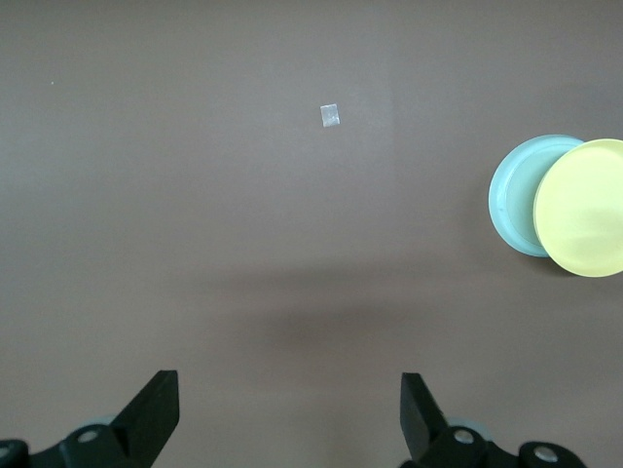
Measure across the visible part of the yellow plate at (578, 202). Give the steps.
Real span ≈ 16.1 cm
Opposite edges: (578, 146), (578, 274)
Span in pixels = 274 - 146 = 128 px
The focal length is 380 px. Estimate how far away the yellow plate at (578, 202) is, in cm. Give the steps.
Depth = focal length · real span / span in pixels = 380 · 16.1 / 128 = 47.8 cm
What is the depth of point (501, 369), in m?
0.598
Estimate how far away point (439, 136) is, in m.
0.550
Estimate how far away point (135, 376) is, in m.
0.625
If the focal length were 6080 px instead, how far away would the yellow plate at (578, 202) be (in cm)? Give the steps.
Depth = focal length · real span / span in pixels = 6080 · 16.1 / 128 = 764.8 cm
